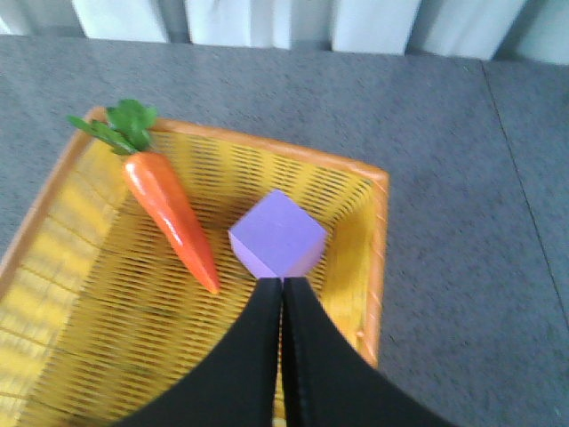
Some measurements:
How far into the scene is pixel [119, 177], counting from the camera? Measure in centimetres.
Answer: About 43.3 centimetres.
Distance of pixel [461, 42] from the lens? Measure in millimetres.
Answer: About 568 millimetres.
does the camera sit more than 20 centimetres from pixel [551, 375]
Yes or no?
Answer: Yes.
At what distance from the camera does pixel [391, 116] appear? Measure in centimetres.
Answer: About 53.1 centimetres.
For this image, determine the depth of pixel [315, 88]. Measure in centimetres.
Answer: About 54.4 centimetres.
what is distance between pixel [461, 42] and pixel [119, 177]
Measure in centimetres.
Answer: About 45.2 centimetres.
